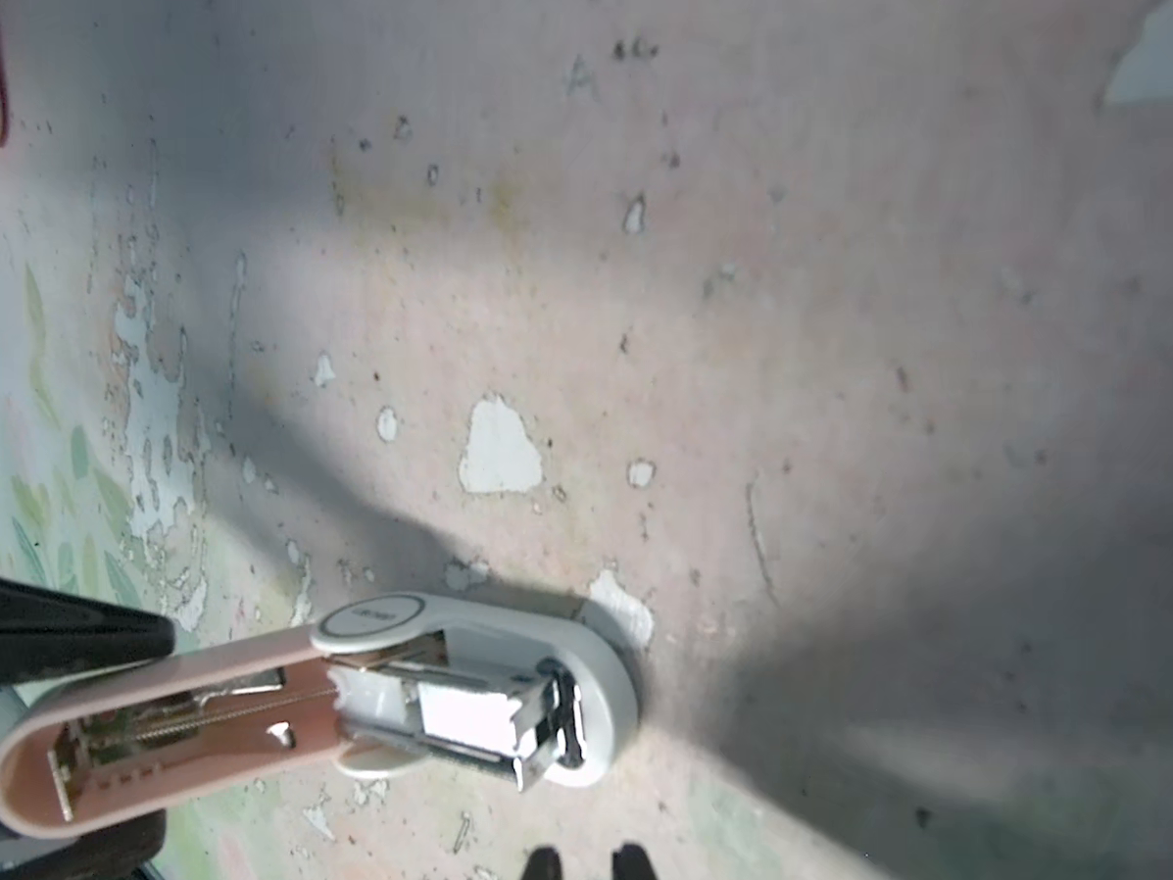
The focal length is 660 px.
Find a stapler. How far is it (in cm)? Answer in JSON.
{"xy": [415, 677], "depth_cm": 11.9}
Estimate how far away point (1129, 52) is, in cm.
6.3
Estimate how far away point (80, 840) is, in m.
0.12
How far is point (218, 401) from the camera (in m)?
0.18
